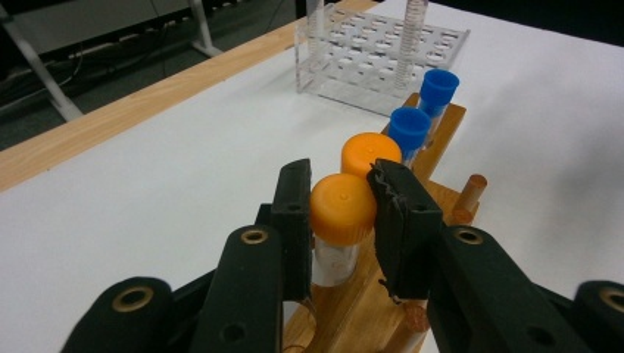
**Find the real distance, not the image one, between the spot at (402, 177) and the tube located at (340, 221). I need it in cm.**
2 centimetres

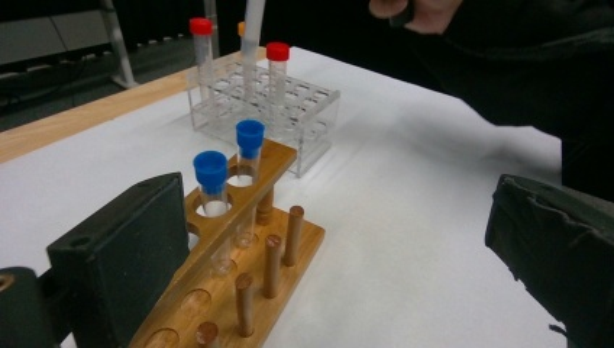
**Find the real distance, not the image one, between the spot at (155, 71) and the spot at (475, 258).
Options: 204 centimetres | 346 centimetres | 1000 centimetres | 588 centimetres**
204 centimetres

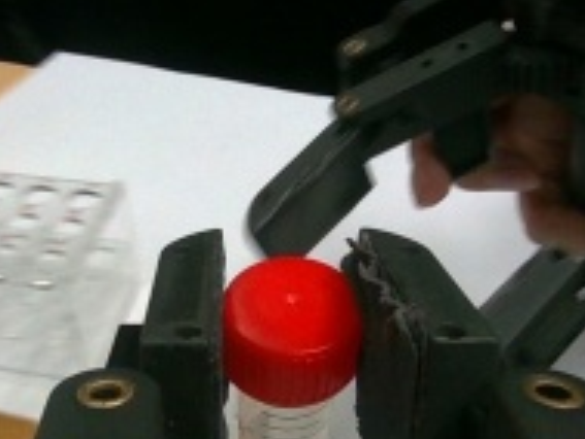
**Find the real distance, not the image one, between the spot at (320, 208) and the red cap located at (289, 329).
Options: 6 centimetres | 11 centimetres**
11 centimetres

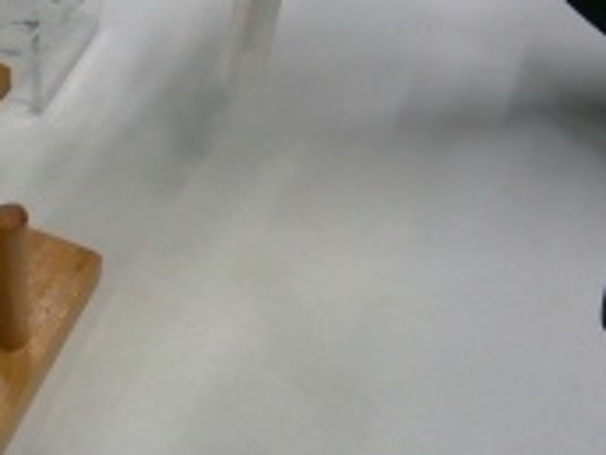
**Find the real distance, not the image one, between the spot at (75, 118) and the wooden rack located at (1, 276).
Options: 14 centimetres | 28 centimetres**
14 centimetres

